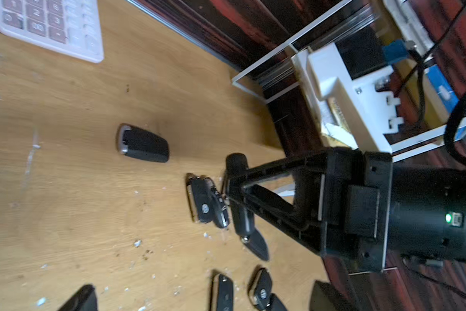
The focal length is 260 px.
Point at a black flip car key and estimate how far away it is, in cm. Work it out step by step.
Location: (259, 294)
Edges: (255, 307), (268, 271)
Span in pixels = √((268 − 255)² + (307 − 271)²) = 38 px
Real span ≈ 6.2 cm
Depth = focal length × real span / span in pixels = 260 × 6.2 / 38 = 42.4 cm
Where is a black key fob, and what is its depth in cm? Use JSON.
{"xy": [221, 302], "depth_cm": 33.6}
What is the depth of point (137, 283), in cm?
27.9
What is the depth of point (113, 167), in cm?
31.0
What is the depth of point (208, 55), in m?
0.638
